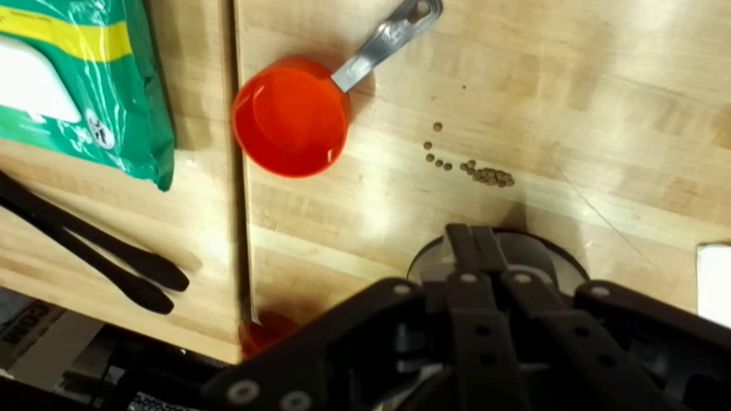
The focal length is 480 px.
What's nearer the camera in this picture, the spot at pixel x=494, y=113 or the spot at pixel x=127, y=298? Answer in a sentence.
The spot at pixel x=494, y=113 is closer.
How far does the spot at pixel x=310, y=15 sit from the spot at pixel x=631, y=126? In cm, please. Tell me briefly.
About 20.8 cm apart.
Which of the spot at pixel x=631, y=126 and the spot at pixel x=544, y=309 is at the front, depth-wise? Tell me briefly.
the spot at pixel x=544, y=309
